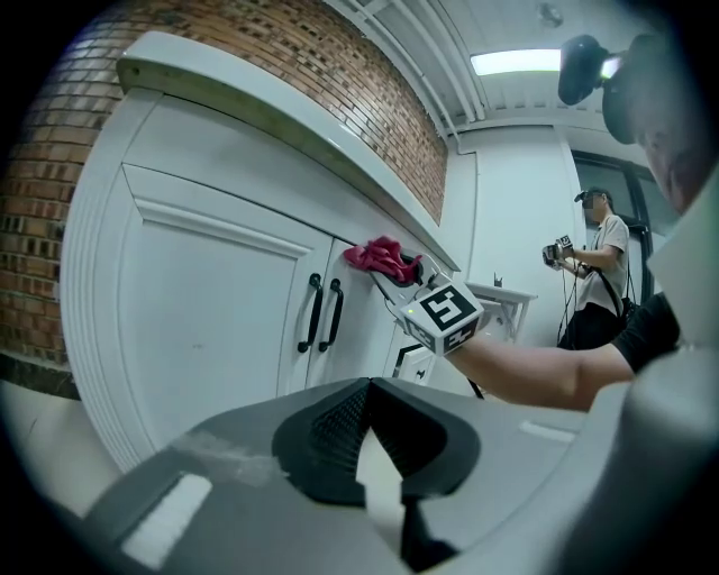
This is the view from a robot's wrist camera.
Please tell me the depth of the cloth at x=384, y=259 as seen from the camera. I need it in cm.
I'd say 26.8 cm.
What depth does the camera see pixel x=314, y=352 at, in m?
Close to 0.262 m.
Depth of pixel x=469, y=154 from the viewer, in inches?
57.6 in from the camera.
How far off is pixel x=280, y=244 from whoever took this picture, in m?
I'd say 0.199 m.
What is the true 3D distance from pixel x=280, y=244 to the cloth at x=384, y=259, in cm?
I'd say 15.6 cm.
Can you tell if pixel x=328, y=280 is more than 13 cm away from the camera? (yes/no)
Yes.
